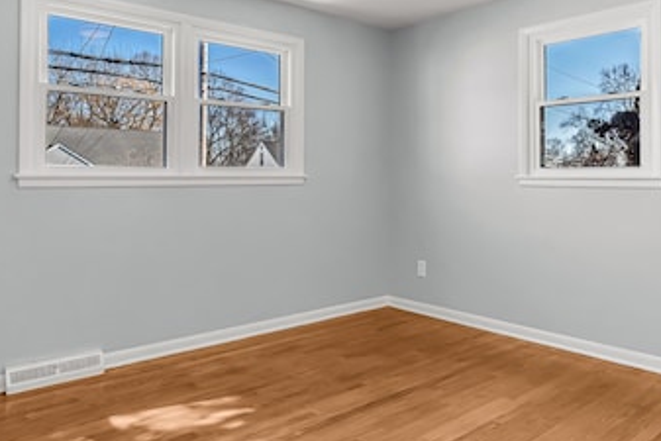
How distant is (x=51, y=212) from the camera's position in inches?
142

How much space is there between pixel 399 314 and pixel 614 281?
6.31 feet

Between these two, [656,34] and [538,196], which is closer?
[656,34]

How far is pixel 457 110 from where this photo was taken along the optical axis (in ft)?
15.4

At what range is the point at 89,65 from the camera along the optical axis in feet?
12.2

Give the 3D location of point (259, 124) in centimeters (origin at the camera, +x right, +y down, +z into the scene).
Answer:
(-55, -77, 459)

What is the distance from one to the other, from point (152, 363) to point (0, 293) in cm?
98

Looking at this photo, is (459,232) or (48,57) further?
(459,232)

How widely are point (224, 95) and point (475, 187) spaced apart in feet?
6.86

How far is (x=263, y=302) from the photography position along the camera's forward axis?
15.0 ft

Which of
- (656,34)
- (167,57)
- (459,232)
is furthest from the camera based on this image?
(459,232)

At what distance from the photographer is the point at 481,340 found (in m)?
4.29

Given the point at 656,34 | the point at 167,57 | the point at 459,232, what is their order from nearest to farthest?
1. the point at 656,34
2. the point at 167,57
3. the point at 459,232

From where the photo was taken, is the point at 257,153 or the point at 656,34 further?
the point at 257,153

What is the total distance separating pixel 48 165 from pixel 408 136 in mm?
2869

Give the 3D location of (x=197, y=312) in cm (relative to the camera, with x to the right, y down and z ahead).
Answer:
(-91, 63, 424)

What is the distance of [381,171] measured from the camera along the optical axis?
5.28 meters

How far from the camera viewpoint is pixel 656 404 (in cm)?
302

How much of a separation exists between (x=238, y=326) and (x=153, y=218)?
1030 millimetres

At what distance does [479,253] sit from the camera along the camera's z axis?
181 inches

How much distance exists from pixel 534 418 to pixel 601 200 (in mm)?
1596

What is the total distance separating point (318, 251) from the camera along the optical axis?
488 cm

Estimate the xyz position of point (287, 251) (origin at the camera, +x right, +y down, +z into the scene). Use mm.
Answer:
(-326, 232, 4690)
